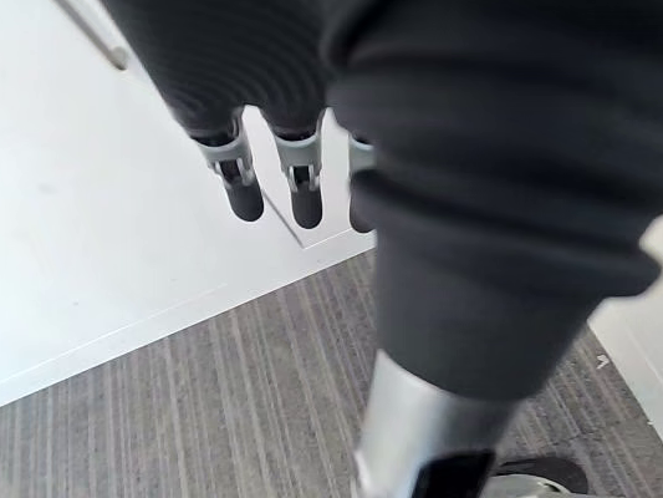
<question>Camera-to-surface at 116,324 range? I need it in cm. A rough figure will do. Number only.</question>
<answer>75</answer>
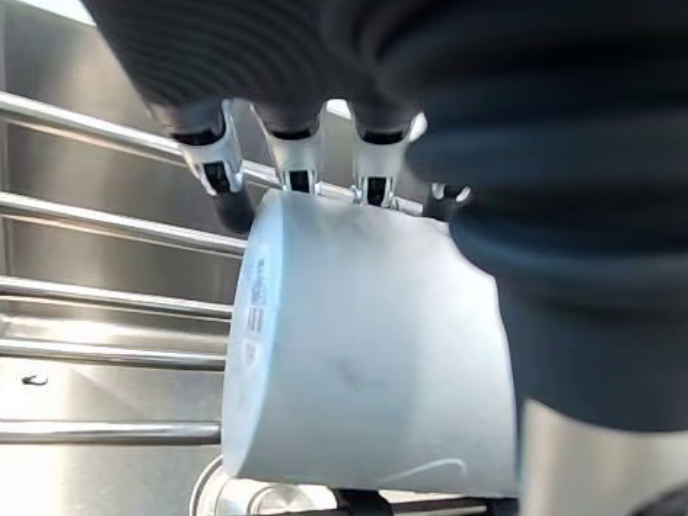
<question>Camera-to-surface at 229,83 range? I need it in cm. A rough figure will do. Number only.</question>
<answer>9</answer>
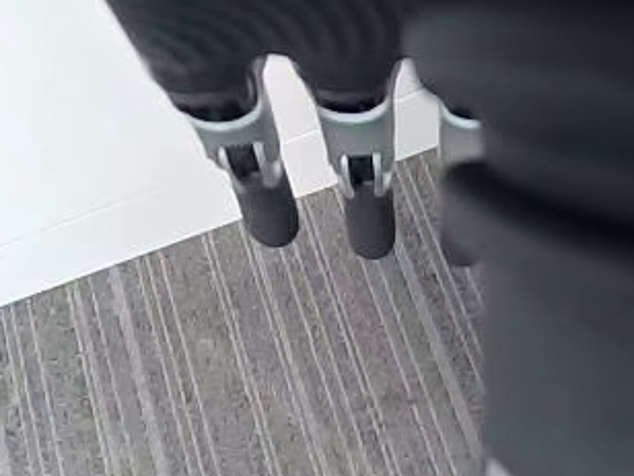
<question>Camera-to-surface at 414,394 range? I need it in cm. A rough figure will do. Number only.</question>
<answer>59</answer>
